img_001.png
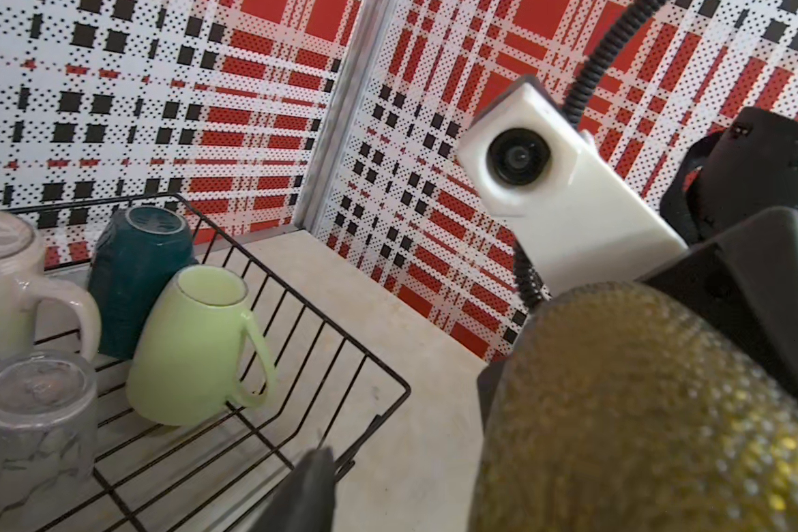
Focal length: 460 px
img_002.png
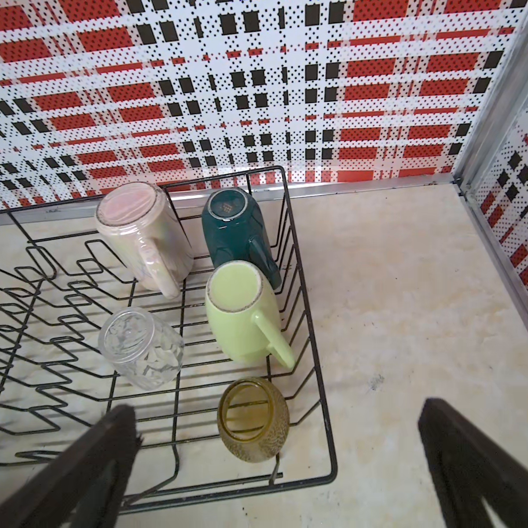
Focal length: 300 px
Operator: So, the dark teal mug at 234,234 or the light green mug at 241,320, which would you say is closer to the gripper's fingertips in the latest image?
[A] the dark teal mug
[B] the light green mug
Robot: [B]
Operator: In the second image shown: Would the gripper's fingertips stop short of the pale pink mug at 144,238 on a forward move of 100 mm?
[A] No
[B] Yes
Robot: [B]
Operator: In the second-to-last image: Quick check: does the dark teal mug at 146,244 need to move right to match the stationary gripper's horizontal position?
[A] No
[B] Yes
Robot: [B]
